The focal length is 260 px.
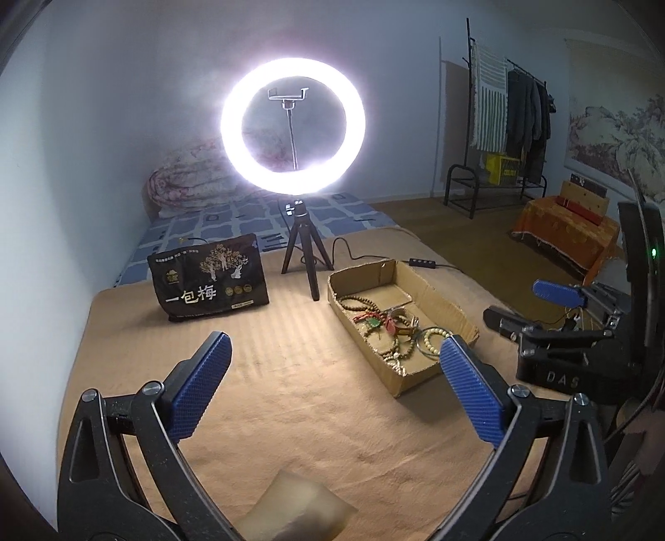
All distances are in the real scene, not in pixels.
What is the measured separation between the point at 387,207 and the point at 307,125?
888 mm

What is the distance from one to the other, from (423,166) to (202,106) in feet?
5.93

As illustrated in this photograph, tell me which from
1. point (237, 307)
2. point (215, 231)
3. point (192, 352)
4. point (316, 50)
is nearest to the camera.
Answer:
point (192, 352)

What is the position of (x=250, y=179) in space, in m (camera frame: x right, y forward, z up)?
(-0.152, 0.439, 0.154)

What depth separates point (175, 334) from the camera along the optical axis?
431mm

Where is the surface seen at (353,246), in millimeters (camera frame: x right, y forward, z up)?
(59, 733, 49)

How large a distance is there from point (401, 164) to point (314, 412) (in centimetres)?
203.7

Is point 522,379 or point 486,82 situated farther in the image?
point 486,82

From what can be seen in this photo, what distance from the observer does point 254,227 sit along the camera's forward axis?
2.969ft

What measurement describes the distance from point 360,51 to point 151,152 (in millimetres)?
1523

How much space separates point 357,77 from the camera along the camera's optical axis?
1469mm

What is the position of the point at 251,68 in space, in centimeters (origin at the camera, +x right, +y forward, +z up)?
(-49.6, 116.9, 117.9)

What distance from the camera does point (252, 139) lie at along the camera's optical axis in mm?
1101

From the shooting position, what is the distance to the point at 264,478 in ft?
0.74

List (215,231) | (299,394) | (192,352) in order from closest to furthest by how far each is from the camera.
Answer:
(299,394), (192,352), (215,231)

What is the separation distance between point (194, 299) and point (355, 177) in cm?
166.2

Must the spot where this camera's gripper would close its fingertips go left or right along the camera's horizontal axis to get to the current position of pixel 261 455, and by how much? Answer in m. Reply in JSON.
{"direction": "left", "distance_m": 0.093}

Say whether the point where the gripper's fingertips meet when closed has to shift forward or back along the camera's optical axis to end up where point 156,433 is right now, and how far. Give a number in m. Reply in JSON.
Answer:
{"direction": "back", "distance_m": 0.086}

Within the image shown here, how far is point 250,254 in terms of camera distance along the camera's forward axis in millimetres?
481

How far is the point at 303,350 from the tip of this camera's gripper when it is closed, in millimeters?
312

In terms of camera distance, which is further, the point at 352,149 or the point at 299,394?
the point at 352,149

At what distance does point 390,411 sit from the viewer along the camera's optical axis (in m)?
0.31

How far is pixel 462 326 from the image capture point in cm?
39.0

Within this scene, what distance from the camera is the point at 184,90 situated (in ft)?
3.56

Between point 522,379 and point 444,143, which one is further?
point 444,143

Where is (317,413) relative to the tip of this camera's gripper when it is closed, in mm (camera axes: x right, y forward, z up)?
(-22, 184, -175)

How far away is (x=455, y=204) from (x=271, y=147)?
5.418 feet
